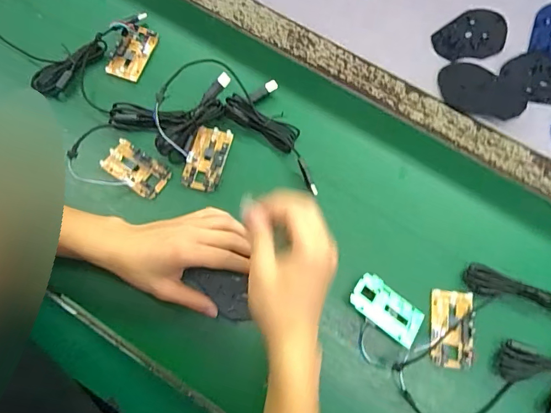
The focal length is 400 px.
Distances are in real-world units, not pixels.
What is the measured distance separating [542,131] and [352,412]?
41.7cm

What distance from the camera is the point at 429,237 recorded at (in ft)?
1.537

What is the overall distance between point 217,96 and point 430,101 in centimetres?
27.4

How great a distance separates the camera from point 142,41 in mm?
549

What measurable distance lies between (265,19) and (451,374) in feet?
1.650

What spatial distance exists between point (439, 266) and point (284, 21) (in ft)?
1.254

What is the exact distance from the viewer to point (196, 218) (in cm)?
44.5

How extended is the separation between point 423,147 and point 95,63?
1.458 ft

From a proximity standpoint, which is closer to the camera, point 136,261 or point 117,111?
point 136,261

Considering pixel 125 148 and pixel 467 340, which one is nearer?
pixel 467 340

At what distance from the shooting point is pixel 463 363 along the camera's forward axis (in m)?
0.425

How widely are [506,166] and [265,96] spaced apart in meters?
0.311

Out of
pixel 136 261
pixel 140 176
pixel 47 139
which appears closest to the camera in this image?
pixel 136 261

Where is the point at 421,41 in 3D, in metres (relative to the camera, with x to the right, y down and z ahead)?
(0.199, -0.225, 0.548)

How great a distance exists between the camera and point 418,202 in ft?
1.577

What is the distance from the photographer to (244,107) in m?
0.495

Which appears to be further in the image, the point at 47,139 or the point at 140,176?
the point at 47,139

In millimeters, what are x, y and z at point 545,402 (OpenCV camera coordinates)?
(280, 204, 417)

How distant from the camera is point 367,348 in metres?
0.436

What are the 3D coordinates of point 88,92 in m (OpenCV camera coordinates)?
(-0.251, -0.153, 0.539)

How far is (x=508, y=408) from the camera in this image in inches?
16.57

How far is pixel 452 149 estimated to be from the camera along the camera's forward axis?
0.506 meters

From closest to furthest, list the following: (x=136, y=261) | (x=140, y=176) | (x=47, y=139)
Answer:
1. (x=136, y=261)
2. (x=140, y=176)
3. (x=47, y=139)
